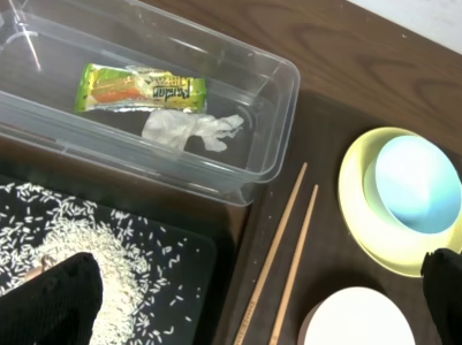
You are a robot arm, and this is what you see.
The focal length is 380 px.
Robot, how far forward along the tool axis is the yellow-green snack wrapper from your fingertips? 0.320 m.
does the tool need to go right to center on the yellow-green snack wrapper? No.
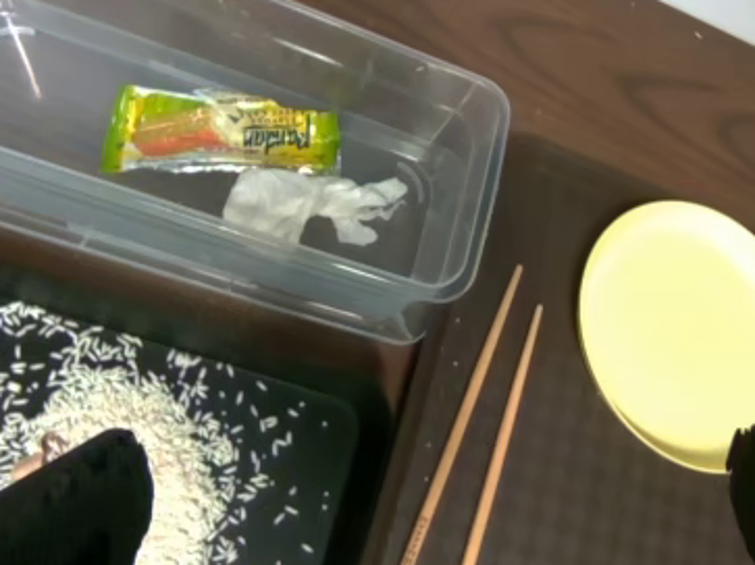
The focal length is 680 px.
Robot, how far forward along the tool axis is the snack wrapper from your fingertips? 0.322 m.
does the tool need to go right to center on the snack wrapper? No.
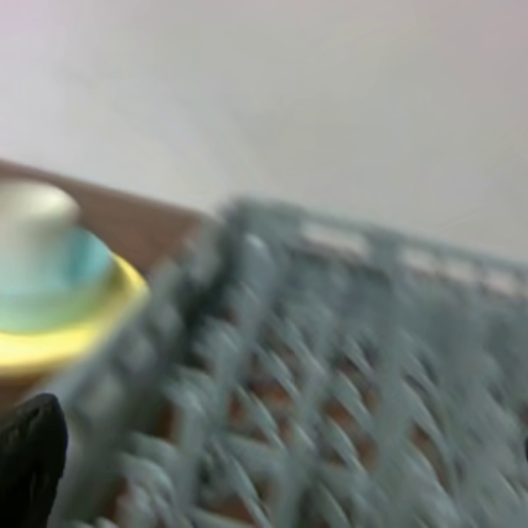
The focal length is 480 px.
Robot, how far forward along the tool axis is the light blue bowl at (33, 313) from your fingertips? 0.222 m.
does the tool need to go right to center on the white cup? No.
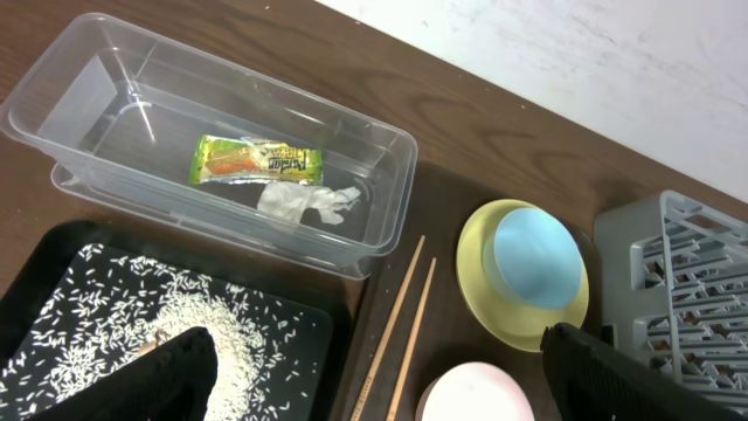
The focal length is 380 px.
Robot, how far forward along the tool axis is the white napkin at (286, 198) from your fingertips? 0.285 m.
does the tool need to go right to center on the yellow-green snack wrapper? No.
